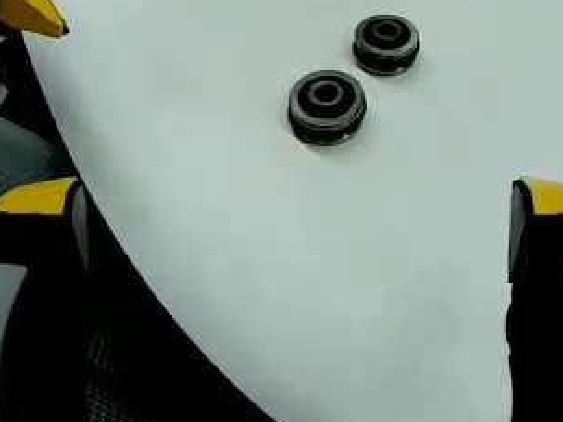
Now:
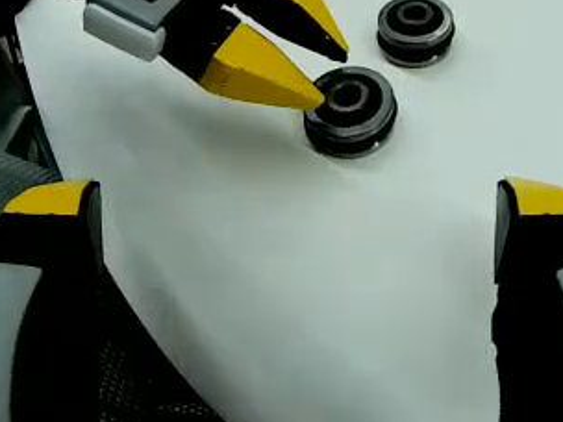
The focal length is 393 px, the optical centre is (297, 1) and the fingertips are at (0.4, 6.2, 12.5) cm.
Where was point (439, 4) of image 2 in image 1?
[408, 24]
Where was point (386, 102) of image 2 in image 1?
[357, 102]
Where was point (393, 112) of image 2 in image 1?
[362, 111]
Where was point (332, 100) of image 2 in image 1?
[313, 96]
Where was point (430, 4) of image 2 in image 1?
[400, 24]
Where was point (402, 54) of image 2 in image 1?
[373, 63]
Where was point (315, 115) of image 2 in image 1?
[297, 107]
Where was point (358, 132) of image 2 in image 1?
[332, 123]
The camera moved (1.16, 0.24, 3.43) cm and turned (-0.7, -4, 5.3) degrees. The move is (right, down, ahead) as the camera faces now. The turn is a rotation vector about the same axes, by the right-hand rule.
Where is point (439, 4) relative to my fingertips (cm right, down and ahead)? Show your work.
Same point in image 1: (408, 24)
Lens distortion: small
Without the rotation = (408, 24) rotated by (0.7, 4, -5.3) degrees = (440, 8)
Parallax in y = 8 - 4 = 4 px, too small to triangulate
Depth ≈ 21.2 cm
Right of the camera ≈ 8.0 cm
Down from the camera ≈ 0.2 cm
Offset = (right, down, depth) - fingertips = (8.0, 0.2, 21.2) - (0.4, 6.2, 12.5) = (7.6, -6.0, 8.7) cm
Between the fingers? no
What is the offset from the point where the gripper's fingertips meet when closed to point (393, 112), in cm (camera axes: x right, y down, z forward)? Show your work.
Same point in image 1: (362, 111)
Lens distortion: too large to triangulate
Depth ≈ 16.7 cm
Right of the camera ≈ 4.3 cm
Down from the camera ≈ 5.0 cm
Offset = (right, down, depth) - fingertips = (4.3, 5.0, 16.7) - (0.4, 6.2, 12.5) = (3.9, -1.2, 4.2) cm
Between the fingers? no
